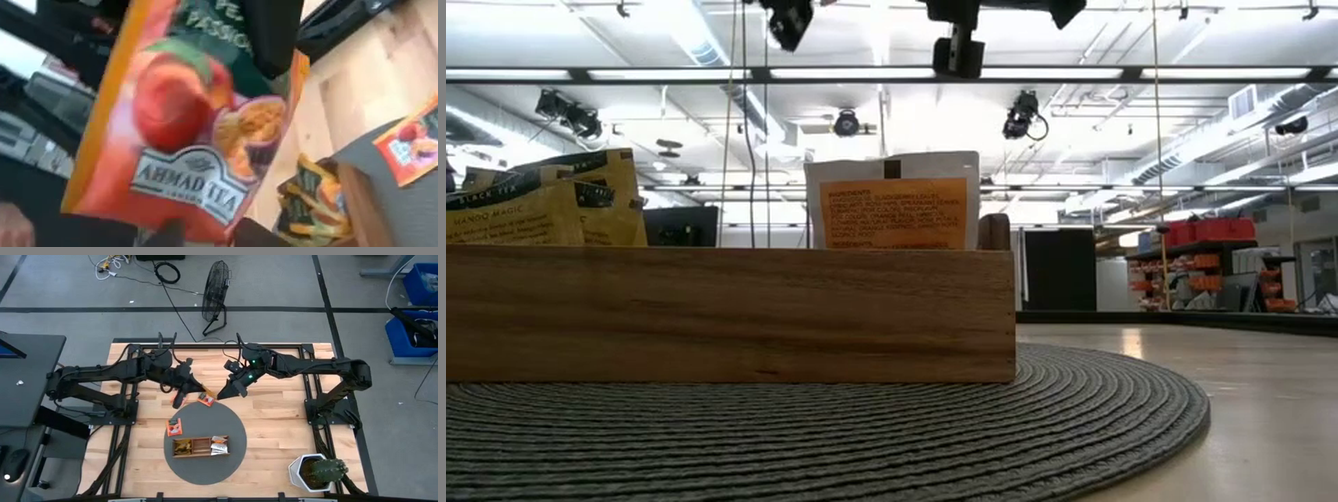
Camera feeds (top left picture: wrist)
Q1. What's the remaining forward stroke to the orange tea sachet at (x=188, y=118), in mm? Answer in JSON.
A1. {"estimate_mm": 6}

